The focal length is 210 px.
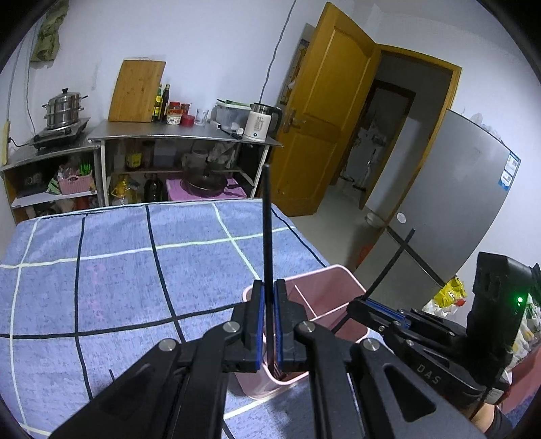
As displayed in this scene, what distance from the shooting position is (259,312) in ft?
0.29

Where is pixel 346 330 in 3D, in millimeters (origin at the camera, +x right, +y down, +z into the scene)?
(107, 133, 245)

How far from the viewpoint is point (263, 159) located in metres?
1.30

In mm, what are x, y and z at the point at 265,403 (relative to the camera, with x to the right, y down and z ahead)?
(-3, 223, 202)

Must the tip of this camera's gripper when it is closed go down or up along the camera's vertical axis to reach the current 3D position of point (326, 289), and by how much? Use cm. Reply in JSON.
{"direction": "down", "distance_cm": 4.5}

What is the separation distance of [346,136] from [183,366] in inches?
79.26

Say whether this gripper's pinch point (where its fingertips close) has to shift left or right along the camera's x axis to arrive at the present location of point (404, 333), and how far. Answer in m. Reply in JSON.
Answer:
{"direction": "right", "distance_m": 0.102}

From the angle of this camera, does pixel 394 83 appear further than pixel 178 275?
Yes

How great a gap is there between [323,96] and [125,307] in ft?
5.40

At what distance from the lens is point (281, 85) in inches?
55.68

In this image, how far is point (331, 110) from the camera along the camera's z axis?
1.39m

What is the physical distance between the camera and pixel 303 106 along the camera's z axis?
126.7cm

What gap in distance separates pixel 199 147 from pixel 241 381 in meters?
1.48

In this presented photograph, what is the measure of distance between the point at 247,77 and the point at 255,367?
66.69 inches

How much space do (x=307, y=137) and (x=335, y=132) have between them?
32.2 centimetres

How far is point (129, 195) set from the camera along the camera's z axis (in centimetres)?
119.3

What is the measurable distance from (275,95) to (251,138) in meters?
0.65

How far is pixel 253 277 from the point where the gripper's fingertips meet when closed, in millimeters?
254

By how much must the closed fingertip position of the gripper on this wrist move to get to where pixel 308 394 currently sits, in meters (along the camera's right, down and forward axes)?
(0.058, 0.195, 0.093)

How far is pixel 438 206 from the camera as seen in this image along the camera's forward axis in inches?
29.87

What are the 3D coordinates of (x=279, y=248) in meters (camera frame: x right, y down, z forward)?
(0.026, 0.036, 0.462)

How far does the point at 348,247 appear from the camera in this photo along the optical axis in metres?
1.91

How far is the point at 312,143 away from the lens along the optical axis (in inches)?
60.63

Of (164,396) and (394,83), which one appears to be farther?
(394,83)

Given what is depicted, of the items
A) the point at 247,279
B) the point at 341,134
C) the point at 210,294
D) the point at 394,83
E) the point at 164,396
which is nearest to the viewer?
the point at 164,396

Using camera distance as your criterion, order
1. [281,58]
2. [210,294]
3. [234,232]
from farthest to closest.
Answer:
[281,58] > [234,232] > [210,294]

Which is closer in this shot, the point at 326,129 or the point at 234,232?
the point at 234,232
